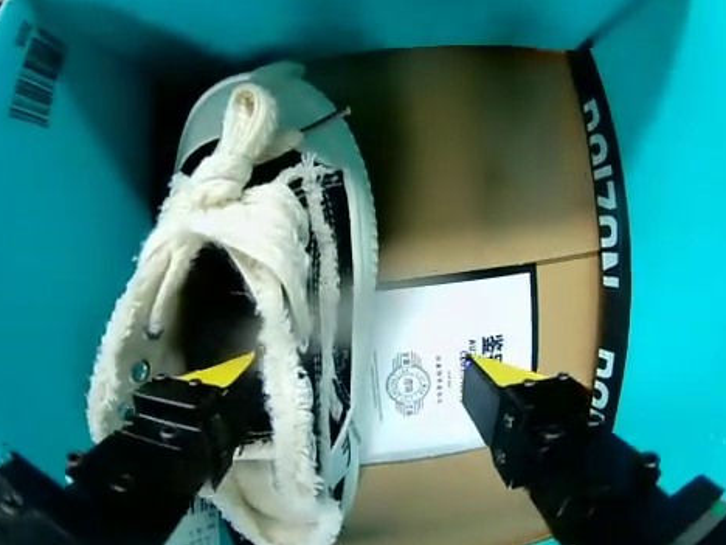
Question: quick q: the spot at (96, 289) under 0.23 metres from the cam? (Y/N)
Answer: Y

Question: Determine the distance from the printed paper card near (441, 364) to the white canvas shoe near (264, 325).
Answer: 0.124 metres

Question: Could you estimate how far the white canvas shoe near (264, 325) is from the camera?
Answer: 0.086 metres

Question: Need to know if the printed paper card near (441, 364) is further from the camera than the spot at (466, 396). (Y/N)
Answer: Y

Question: Estimate the camera's range to the spot at (227, 30).
Answer: 0.117 metres

Question: Distance from the spot at (466, 396) to the spot at (515, 319)?
Answer: 0.084 metres

